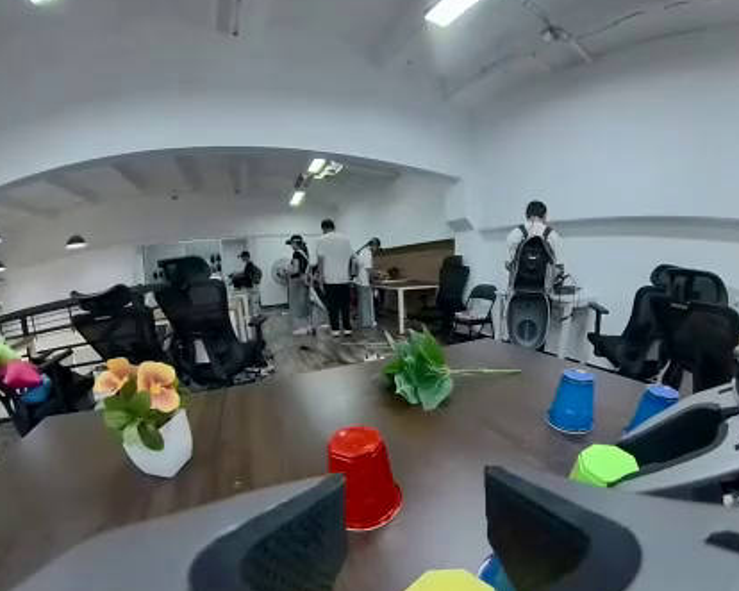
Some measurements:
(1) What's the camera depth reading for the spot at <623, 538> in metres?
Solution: 0.02 m.
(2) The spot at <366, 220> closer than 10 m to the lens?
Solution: Yes.
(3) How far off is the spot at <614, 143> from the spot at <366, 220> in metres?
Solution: 4.32 m.
